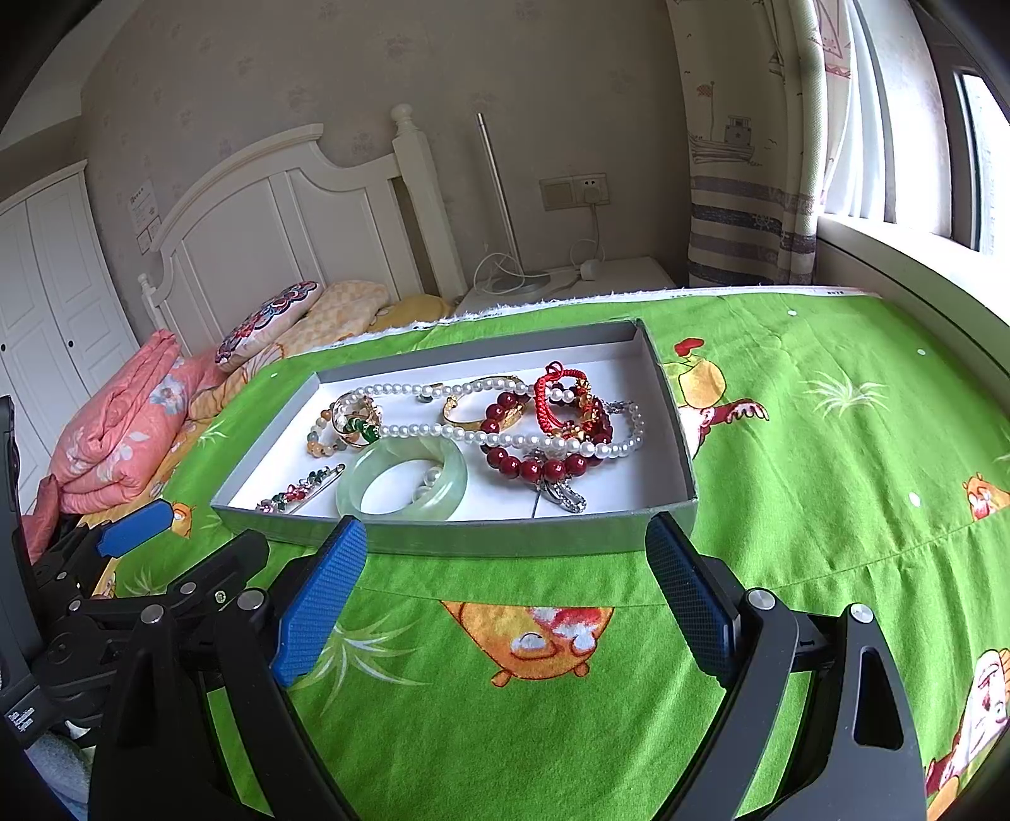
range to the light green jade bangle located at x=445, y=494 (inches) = 7.5
